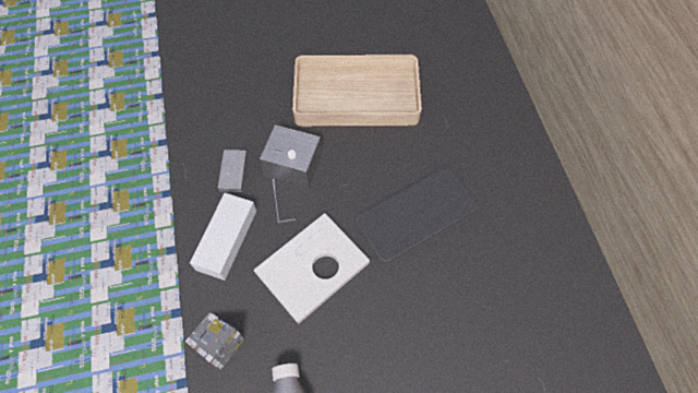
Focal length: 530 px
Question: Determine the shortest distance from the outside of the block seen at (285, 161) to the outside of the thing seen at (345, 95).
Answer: 3.8 cm

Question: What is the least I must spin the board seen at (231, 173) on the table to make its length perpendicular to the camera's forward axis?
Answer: 88°

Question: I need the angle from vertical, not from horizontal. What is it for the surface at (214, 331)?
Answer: 46°

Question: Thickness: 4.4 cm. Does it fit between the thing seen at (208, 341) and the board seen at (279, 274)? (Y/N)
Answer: Y

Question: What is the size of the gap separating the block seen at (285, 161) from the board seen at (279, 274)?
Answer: 5.1 cm

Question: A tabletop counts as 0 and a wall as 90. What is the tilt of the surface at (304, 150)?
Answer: 0°

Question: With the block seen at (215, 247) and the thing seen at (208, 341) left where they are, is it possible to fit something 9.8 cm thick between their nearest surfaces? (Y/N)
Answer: N

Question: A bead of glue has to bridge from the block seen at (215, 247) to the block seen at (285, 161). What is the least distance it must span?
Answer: 5.5 cm

